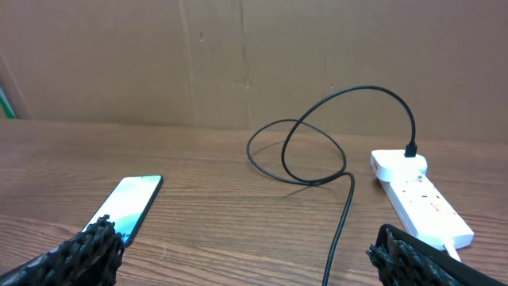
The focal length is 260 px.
> From the jaws, how far left or right is the phone at pixel x=125, y=206?
Left: 193 millimeters.
> Along the viewing direction, how far away is the phone at pixel x=125, y=206?
391 millimeters.
